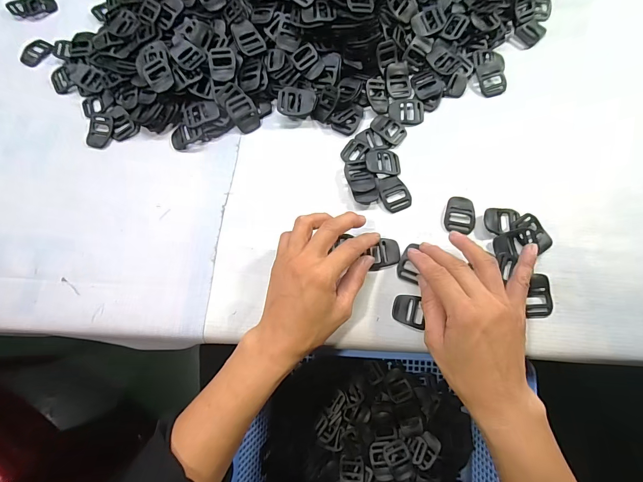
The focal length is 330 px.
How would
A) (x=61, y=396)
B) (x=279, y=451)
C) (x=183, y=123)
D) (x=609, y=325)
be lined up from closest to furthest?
(x=609, y=325) < (x=183, y=123) < (x=279, y=451) < (x=61, y=396)

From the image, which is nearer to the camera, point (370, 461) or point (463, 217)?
point (463, 217)

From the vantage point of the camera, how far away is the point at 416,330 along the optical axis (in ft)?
0.97

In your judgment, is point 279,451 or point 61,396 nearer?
point 279,451

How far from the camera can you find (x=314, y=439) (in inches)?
15.60

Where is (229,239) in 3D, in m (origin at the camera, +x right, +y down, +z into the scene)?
(-0.093, -0.002, 0.332)

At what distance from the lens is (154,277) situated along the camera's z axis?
1.061 feet

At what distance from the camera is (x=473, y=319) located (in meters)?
0.24

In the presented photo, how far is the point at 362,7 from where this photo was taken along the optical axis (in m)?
0.35

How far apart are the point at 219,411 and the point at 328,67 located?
1.170 feet

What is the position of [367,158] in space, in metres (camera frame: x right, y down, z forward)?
(0.049, -0.086, 0.342)

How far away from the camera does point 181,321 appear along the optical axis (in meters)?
0.31

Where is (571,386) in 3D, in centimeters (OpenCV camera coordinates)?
(50.1, 29.2, 65.6)

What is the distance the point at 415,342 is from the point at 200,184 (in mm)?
269

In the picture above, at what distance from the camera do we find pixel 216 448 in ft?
0.81

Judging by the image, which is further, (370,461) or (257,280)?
(370,461)

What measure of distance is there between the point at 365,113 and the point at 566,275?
261mm

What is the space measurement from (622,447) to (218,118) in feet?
2.78

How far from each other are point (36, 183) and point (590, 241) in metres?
0.59

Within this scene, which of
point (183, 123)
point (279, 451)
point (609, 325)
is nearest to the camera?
point (609, 325)

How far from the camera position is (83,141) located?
1.227 ft

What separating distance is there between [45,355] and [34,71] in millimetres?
910

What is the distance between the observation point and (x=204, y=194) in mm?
348
